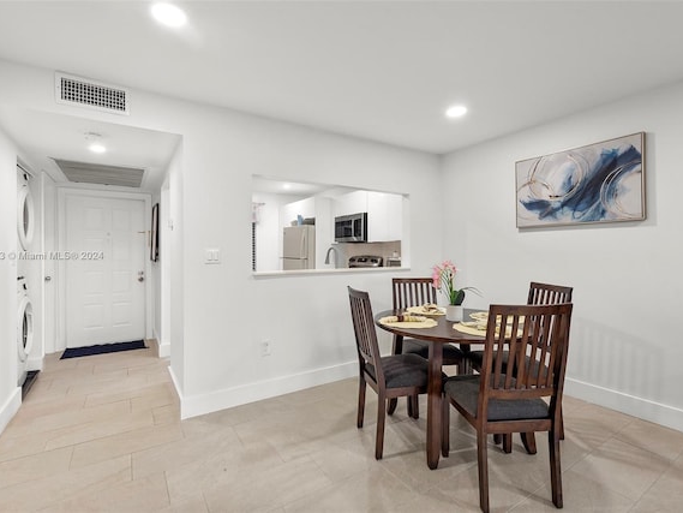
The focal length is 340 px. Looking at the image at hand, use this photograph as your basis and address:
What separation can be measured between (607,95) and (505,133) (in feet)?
2.87

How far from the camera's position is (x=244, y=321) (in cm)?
276

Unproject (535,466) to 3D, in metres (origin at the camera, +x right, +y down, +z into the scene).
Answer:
(1.10, 1.19, 1.96)

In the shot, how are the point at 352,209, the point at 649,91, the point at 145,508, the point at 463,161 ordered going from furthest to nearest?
the point at 352,209, the point at 463,161, the point at 649,91, the point at 145,508

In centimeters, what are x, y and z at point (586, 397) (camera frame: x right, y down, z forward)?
(200, 115, 285)

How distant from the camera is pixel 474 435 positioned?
2.30 m

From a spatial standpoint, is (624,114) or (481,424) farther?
(624,114)

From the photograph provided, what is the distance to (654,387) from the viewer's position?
8.18 ft

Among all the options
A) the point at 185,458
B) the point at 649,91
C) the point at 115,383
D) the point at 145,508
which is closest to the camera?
the point at 145,508

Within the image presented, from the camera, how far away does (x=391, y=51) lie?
1.97 metres

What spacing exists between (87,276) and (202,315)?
2.82m

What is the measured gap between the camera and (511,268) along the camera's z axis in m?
3.39

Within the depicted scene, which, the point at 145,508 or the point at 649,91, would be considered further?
the point at 649,91

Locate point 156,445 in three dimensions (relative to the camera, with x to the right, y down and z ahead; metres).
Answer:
(-1.18, 1.20, 2.14)

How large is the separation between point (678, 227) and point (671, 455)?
1.45 m

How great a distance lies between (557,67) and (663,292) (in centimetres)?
172

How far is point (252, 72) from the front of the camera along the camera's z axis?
2.17 meters

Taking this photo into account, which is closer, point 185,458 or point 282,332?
point 185,458

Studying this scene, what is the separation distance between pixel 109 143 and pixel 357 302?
226 cm

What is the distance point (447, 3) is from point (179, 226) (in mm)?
2292

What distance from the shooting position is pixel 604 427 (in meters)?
2.43

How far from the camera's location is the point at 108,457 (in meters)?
2.01

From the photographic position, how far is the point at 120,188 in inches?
175
